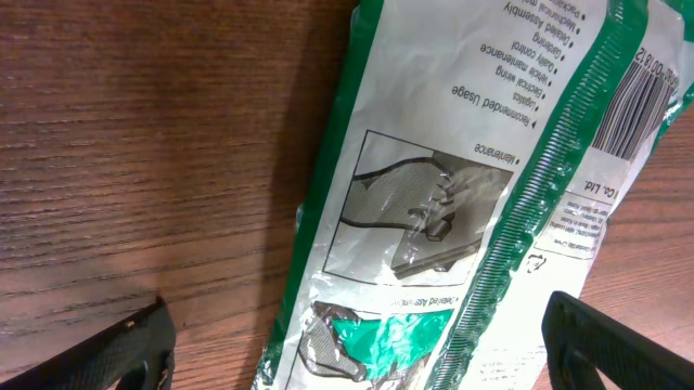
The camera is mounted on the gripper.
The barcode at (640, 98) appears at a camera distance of 11.2 cm.
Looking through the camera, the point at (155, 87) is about 7.9 cm away.
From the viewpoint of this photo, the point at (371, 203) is 8.9 cm away.
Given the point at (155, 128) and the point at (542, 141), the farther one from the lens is the point at (542, 141).
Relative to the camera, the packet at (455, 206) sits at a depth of 9.9 cm.
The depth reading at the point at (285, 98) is 8.9 cm.
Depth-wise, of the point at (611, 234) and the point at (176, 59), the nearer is the point at (176, 59).
